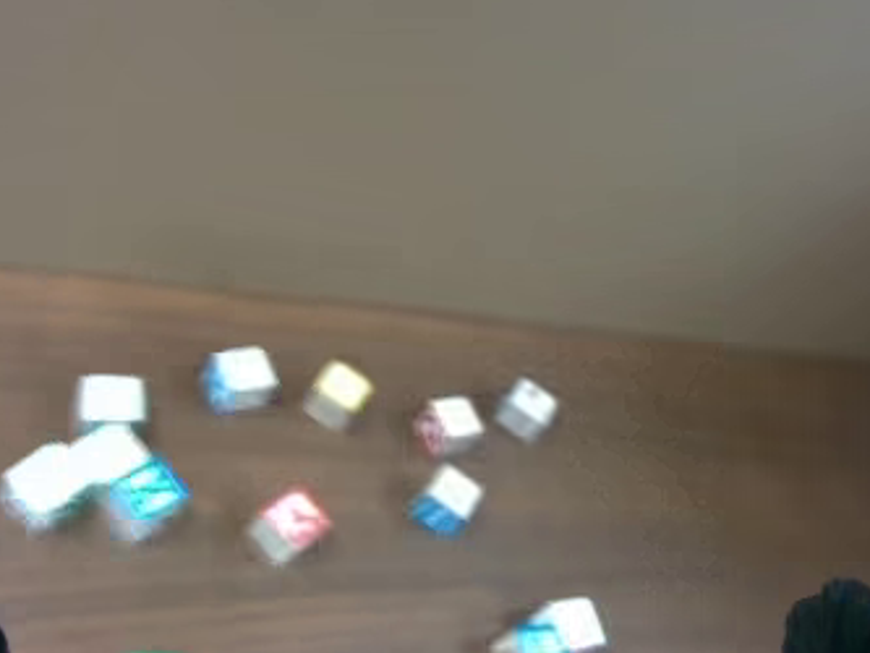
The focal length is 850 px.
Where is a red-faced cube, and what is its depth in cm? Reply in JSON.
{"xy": [288, 526], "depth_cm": 49.6}
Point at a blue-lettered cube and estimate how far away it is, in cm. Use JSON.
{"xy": [445, 505], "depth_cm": 55.3}
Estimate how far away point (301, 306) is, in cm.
64.4
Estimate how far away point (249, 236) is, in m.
0.582
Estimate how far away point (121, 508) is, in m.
0.469
